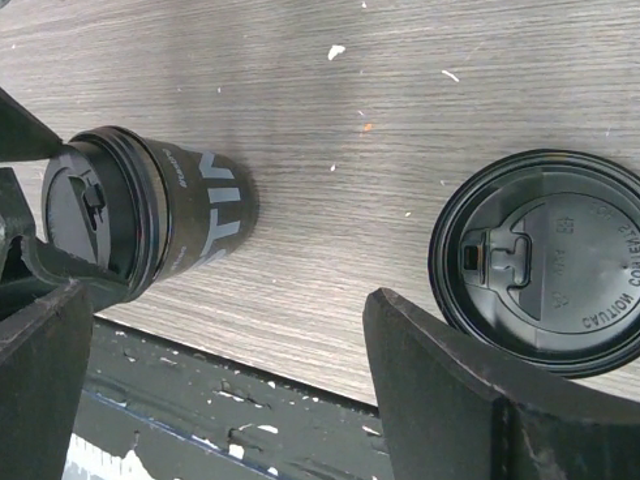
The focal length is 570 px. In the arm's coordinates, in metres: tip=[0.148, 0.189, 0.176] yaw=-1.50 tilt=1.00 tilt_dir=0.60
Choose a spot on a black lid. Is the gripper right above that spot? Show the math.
Black lid: at (557, 245)
Spot straight below the gripper: (418, 256)
Offset right in the picture: about 0.055 m
Offset up in the picture: about 0.007 m
Picture right, in the arm's axes = (cos(yaw), sin(yaw)) = (cos(-1.50), sin(-1.50)) = (0.071, -0.997)
Picture up, in the arm's axes = (-sin(yaw), cos(yaw)) = (0.997, 0.071)
Move = offset right * picture right + offset up * picture up = 0.055 * (0.071, -0.997) + 0.007 * (0.997, 0.071) = (0.011, -0.054) m
Goal = tip + move = (0.148, 0.189) + (0.011, -0.054) = (0.159, 0.135) m
Distance to move = sqrt(0.011^2 + (-0.054)^2) = 0.055 m
Lined up (within 0.02 m)? 0.055 >= 0.02, so no
